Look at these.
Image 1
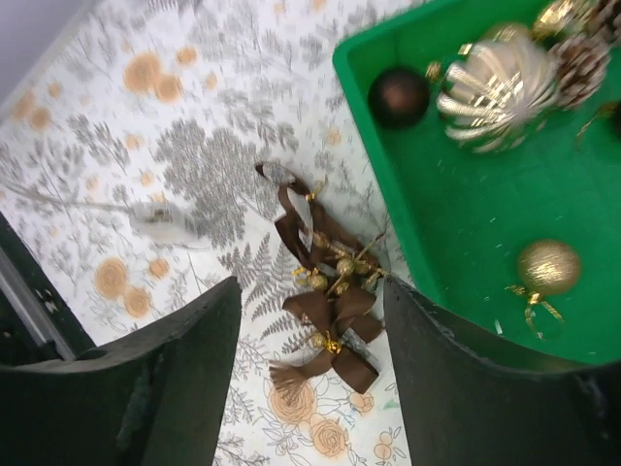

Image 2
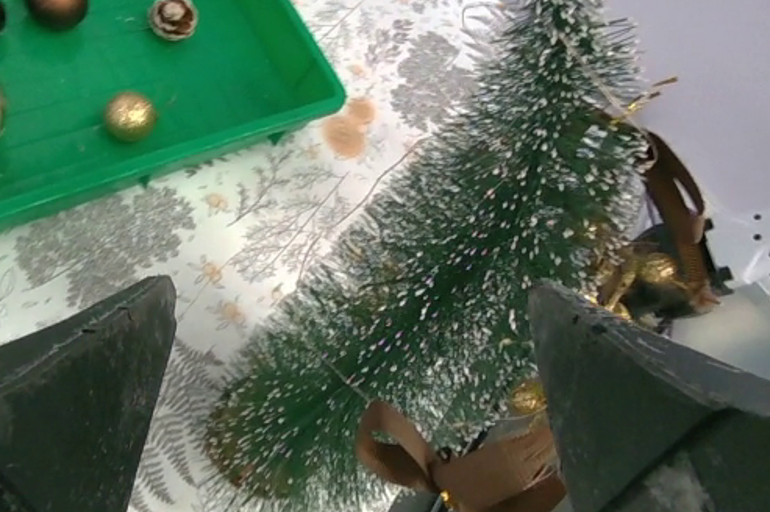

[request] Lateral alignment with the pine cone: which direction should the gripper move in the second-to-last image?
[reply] Right.
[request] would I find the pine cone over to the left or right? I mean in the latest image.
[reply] Left.
